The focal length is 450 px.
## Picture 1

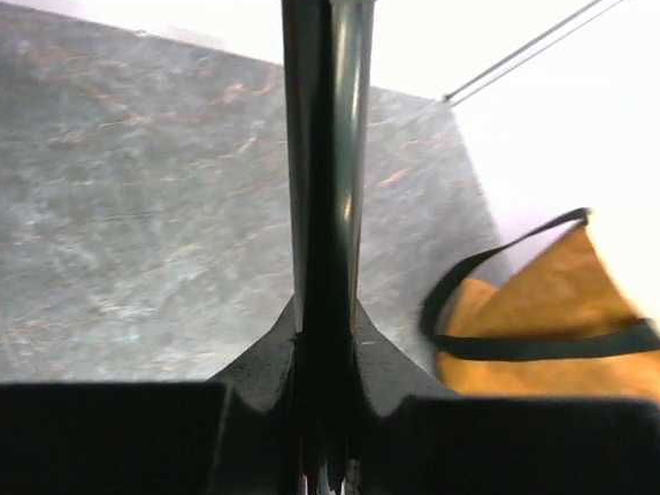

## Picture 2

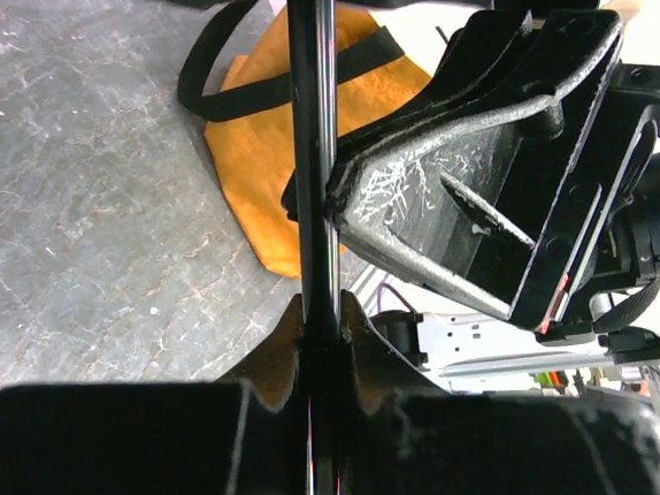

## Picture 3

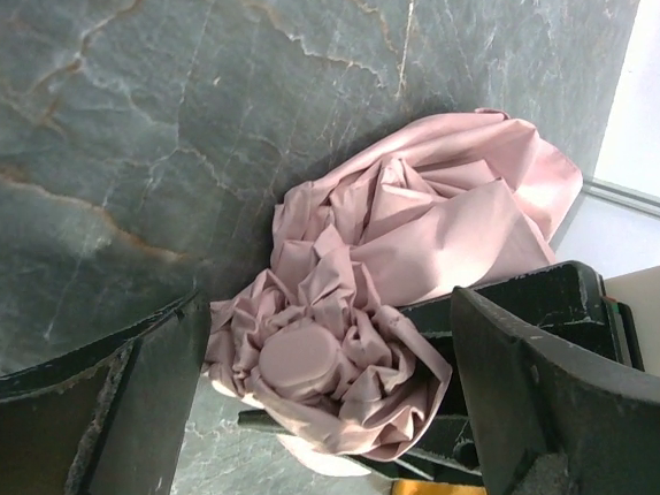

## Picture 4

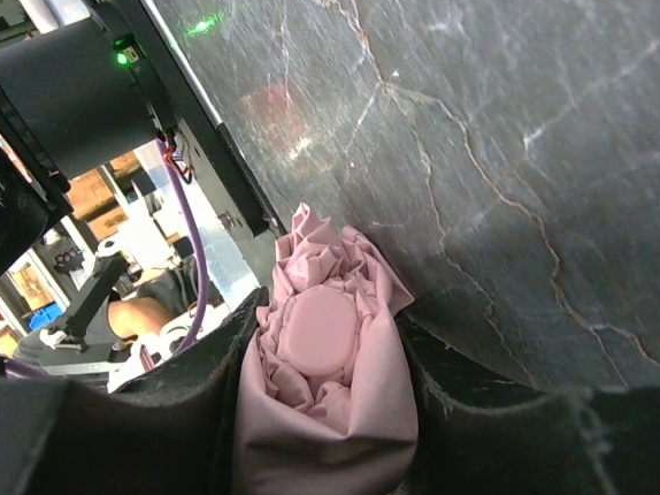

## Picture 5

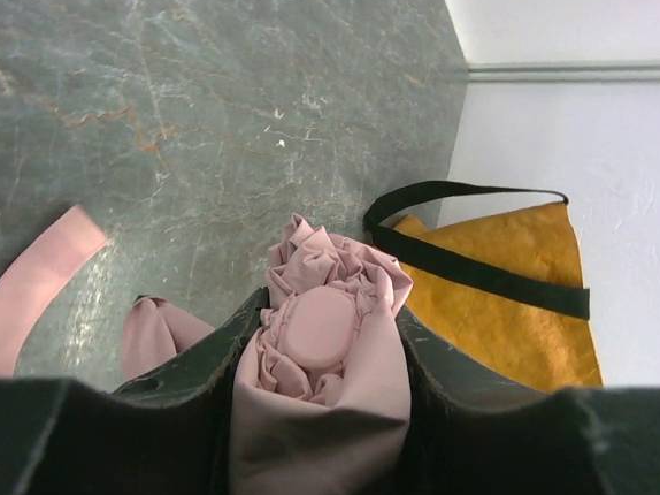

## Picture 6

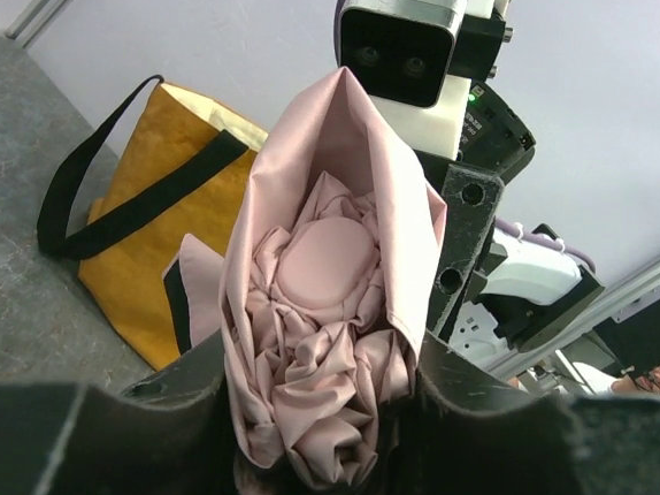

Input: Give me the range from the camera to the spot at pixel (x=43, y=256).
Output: 49.9 centimetres
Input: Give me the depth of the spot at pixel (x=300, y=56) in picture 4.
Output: 10.7 centimetres
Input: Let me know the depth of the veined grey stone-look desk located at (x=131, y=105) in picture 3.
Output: 10.6 centimetres
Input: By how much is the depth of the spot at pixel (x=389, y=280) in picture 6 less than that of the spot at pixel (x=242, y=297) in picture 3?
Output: 5.7 centimetres
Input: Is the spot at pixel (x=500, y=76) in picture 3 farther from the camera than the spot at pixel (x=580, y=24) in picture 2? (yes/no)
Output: yes
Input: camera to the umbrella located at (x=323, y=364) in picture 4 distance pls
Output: 9.9 centimetres
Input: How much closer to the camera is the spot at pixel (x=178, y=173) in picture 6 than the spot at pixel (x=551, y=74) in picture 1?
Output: 30.4 centimetres
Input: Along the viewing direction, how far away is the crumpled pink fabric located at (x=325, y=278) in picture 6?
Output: 9.4 centimetres
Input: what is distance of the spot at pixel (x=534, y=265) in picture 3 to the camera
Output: 17.0 centimetres
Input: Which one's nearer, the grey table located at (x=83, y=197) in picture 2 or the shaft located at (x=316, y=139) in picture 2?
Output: the shaft
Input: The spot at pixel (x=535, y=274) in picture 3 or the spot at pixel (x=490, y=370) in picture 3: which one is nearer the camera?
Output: the spot at pixel (x=490, y=370) in picture 3
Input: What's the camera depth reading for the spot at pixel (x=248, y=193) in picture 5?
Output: 36.1 centimetres
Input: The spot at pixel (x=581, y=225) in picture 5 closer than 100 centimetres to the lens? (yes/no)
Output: yes
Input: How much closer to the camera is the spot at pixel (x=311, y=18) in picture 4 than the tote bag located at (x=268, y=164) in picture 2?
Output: 41.1 centimetres
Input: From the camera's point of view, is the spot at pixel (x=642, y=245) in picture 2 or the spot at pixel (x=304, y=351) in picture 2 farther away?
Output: the spot at pixel (x=642, y=245) in picture 2
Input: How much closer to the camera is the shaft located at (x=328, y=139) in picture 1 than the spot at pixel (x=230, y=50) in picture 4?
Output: 7.2 centimetres
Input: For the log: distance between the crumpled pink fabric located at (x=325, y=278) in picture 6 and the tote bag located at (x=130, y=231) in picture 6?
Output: 44.1 centimetres
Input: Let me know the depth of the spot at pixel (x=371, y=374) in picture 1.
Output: 8.2 centimetres
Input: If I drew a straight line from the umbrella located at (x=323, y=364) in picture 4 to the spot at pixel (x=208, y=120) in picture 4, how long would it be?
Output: 15.2 centimetres
